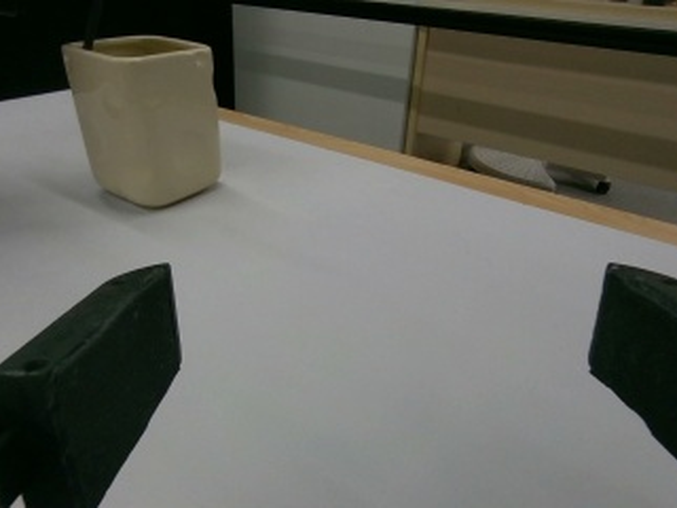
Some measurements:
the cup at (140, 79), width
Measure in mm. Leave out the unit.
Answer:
96
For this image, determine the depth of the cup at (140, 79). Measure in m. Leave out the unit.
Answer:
0.290
